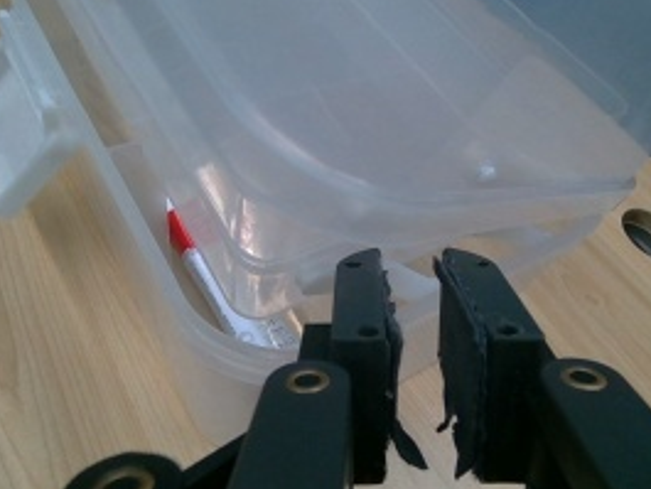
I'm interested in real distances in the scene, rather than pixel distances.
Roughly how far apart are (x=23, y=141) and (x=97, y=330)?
0.09 meters

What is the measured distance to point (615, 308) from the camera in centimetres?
32.0

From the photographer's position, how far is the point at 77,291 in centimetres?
26.2

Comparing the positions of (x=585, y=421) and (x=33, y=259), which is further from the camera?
(x=33, y=259)

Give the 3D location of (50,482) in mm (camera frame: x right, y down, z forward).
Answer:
(-105, 92, 211)

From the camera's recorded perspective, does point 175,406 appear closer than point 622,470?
No

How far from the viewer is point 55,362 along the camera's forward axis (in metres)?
0.24

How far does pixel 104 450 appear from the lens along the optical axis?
0.726 ft

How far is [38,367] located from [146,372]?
0.04 m

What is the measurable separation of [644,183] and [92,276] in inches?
15.77

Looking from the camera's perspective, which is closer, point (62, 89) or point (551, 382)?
point (551, 382)

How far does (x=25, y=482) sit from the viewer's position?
8.27 inches

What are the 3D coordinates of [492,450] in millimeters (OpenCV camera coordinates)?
(25, 31, 77)

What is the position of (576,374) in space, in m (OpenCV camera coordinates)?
(0.034, 0.018, 0.069)

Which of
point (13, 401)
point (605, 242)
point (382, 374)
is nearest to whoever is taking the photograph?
point (382, 374)

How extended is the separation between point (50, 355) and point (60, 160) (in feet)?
0.29

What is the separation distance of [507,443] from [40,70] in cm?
20.8

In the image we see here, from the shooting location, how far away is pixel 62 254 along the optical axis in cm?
27.3

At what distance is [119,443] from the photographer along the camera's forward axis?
22.4 centimetres

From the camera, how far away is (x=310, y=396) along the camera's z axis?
6.8cm

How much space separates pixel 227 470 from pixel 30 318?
0.720ft

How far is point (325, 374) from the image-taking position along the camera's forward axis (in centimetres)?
7.3

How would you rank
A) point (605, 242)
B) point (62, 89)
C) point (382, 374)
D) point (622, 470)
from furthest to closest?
point (605, 242) → point (62, 89) → point (382, 374) → point (622, 470)
